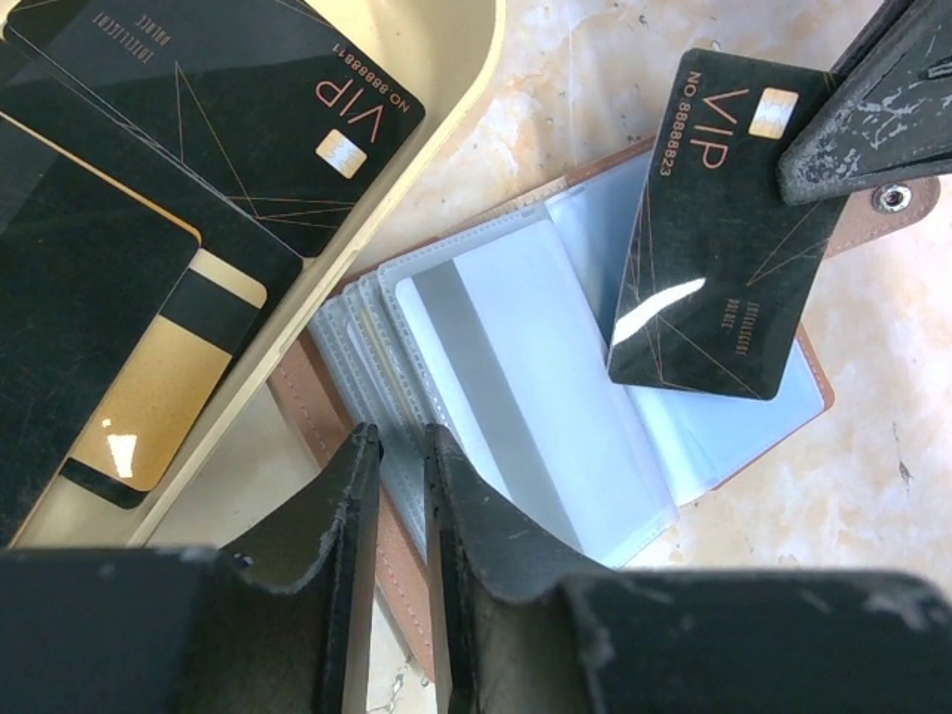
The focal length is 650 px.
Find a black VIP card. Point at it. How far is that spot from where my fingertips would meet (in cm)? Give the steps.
Where the fingertips would meet: at (398, 441), depth: about 14.9 cm
Black VIP card: at (728, 249), depth: about 16.5 cm
Ahead = object depth - fingertip depth = 16.5 - 14.9 = 1.6 cm
Right of the fingertips: about 8.5 cm
Down from the fingertips: about -4.7 cm
Distance = sqrt(ahead^2 + right^2 + down^2) = sqrt(1.6^2 + 8.5^2 + (-4.7)^2) = 9.8 cm
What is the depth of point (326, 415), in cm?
15.8
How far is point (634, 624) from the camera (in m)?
0.032
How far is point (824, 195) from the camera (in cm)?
15.9
